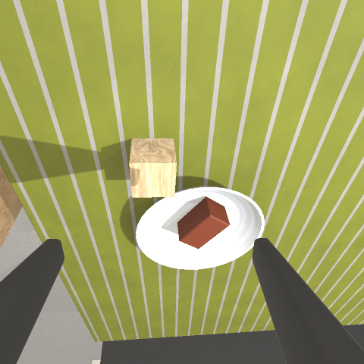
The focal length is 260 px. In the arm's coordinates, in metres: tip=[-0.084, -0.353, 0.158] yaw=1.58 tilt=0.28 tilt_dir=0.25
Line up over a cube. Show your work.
Cube: at (152, 168)
Going straight down, the gripper lands at: (154, 131)
Offset right in the picture ~ -0.003 m
Offset up in the picture ~ -0.012 m
Picture right, in the arm's axes = (cos(yaw), sin(yaw)) = (cos(1.58), sin(1.58)) = (-0.009, 1.000)
Picture up, in the arm's axes = (-sin(yaw), cos(yaw)) = (-1.000, -0.009)
Move = offset right * picture right + offset up * picture up = -0.003 * (-0.009, 1.000) + (-0.012) * (-1.000, -0.009) = (0.012, -0.003) m
New position = tip + move = (-0.084, -0.353) + (0.012, -0.003) = (-0.072, -0.356) m
Distance to move = sqrt(0.012**2 + (-0.003)**2) = 0.012 m
Lined up to begin with (within 0.02 m)? 0.012 < 0.02, so yes
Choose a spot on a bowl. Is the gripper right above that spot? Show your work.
Bowl: at (215, 252)
Going straight down, the gripper lands at: (154, 131)
Offset right in the picture ~ 0.069 m
Offset up in the picture ~ -0.172 m
Picture right, in the arm's axes = (cos(yaw), sin(yaw)) = (cos(1.58), sin(1.58)) = (-0.009, 1.000)
Picture up, in the arm's axes = (-sin(yaw), cos(yaw)) = (-1.000, -0.009)
Move = offset right * picture right + offset up * picture up = 0.069 * (-0.009, 1.000) + (-0.172) * (-1.000, -0.009) = (0.171, 0.071) m
New position = tip + move = (-0.084, -0.353) + (0.171, 0.071) = (0.087, -0.282) m
Distance to move = sqrt(0.171**2 + 0.071**2) = 0.185 m
Lined up (within 0.02 m)? 0.185 >= 0.02, so no
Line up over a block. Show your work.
Block: at (202, 223)
Going straight down, the gripper lands at: (154, 131)
Offset right in the picture ~ 0.044 m
Offset up in the picture ~ -0.089 m
Picture right, in the arm's axes = (cos(yaw), sin(yaw)) = (cos(1.58), sin(1.58)) = (-0.009, 1.000)
Picture up, in the arm's axes = (-sin(yaw), cos(yaw)) = (-1.000, -0.009)
Move = offset right * picture right + offset up * picture up = 0.044 * (-0.009, 1.000) + (-0.089) * (-1.000, -0.009) = (0.089, 0.045) m
New position = tip + move = (-0.084, -0.353) + (0.089, 0.045) = (0.005, -0.308) m
Distance to move = sqrt(0.089**2 + 0.045**2) = 0.100 m
Lined up to begin with (within 0.02 m)? 0.100 >= 0.02, so no
